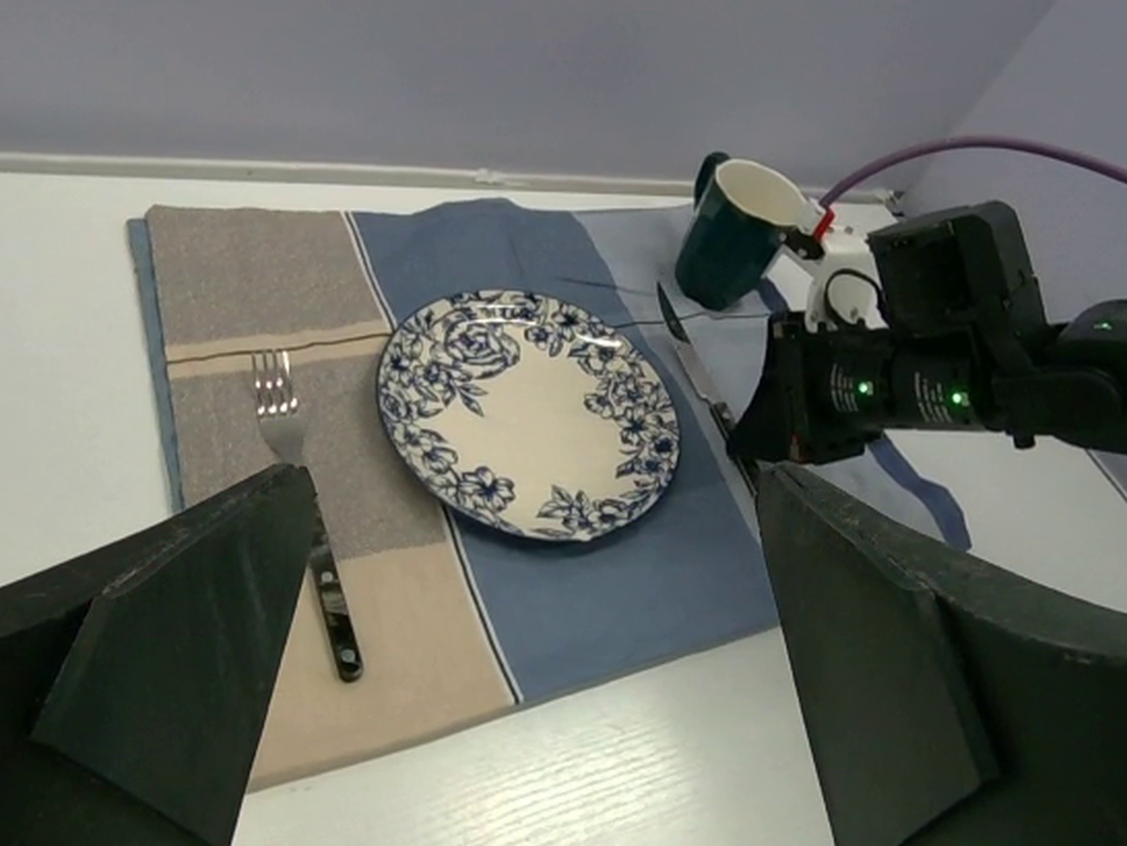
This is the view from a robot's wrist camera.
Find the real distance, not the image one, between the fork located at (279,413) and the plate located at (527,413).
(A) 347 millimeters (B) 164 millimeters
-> B
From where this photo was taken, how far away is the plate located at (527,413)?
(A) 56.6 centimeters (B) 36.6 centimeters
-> A
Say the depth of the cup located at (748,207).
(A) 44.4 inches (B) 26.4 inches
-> B
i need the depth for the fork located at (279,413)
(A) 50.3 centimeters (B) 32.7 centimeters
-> A
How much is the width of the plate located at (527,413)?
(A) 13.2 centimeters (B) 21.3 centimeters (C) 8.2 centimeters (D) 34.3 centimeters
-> B
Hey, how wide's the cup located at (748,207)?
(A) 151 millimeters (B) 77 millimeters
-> B
